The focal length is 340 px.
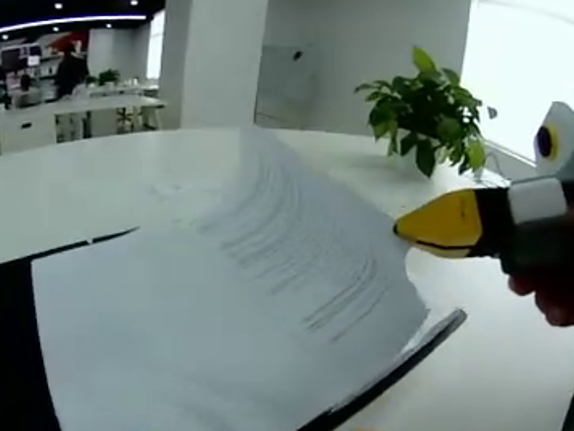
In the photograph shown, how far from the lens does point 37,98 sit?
2987mm

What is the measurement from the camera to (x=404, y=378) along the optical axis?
235 millimetres

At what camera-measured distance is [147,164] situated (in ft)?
2.155

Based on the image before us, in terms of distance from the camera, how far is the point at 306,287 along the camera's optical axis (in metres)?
0.309

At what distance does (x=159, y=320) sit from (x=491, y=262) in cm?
49.9

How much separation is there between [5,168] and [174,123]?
7.620 ft

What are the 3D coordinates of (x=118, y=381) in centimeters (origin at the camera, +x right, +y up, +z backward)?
(-11.2, -10.7, -18.3)

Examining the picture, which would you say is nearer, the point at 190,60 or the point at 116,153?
the point at 116,153

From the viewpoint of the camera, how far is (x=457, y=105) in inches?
32.87

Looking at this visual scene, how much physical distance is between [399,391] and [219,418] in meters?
0.137

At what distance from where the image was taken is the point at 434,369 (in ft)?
0.813

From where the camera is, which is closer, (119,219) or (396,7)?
(119,219)

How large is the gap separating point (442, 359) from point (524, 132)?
7.981ft

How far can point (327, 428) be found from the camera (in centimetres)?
18.4

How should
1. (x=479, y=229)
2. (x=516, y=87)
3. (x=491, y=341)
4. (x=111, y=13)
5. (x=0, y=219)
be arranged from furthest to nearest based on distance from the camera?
(x=111, y=13), (x=516, y=87), (x=0, y=219), (x=491, y=341), (x=479, y=229)

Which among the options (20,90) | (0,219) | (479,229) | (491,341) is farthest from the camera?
(20,90)

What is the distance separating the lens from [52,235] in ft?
1.146

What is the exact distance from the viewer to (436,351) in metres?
0.269

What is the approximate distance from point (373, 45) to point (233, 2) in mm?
1253

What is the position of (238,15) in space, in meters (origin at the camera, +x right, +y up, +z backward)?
(-0.373, 1.815, -2.626)

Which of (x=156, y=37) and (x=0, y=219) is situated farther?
(x=156, y=37)

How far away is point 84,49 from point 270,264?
23.570 ft

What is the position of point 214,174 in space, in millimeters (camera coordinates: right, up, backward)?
(-135, 80, -631)
